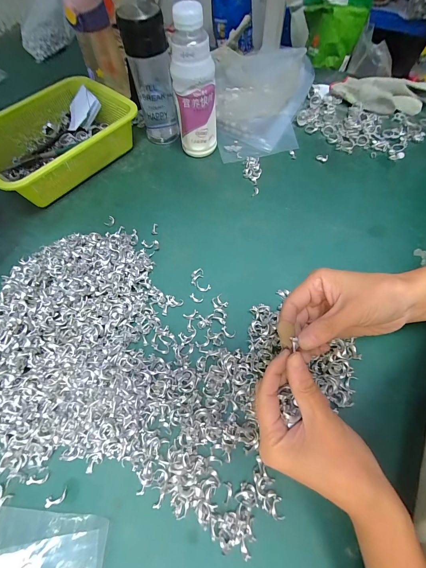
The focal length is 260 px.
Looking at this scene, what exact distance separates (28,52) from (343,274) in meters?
0.961

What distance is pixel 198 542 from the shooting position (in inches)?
9.42

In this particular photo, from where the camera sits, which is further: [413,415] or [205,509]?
[413,415]

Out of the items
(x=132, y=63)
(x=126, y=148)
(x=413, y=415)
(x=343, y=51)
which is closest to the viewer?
(x=413, y=415)

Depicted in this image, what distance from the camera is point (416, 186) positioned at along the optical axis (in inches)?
17.87

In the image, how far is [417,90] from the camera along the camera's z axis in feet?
1.798

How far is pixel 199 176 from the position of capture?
501 mm

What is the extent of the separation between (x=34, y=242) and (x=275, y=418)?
0.449 metres

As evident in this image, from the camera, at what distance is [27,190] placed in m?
0.435

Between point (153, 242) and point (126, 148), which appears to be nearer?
point (153, 242)

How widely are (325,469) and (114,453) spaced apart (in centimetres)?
21.8

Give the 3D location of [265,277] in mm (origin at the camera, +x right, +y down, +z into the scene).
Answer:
(76, -8, 378)

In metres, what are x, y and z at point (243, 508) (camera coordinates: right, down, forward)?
(0.030, 0.220, 0.245)

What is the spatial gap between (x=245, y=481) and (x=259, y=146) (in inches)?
21.38

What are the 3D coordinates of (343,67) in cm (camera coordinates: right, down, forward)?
(62.6, -103.0, 129.7)

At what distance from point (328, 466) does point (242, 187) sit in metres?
0.431

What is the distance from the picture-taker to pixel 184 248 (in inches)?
16.46

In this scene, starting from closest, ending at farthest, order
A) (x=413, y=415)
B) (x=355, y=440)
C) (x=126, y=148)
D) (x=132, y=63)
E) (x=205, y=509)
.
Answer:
(x=355, y=440) → (x=205, y=509) → (x=413, y=415) → (x=132, y=63) → (x=126, y=148)

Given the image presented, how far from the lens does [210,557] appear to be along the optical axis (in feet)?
0.765

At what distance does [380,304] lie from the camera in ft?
0.681

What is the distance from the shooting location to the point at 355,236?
0.407m

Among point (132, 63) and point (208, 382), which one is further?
point (132, 63)

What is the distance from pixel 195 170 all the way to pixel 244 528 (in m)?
0.526
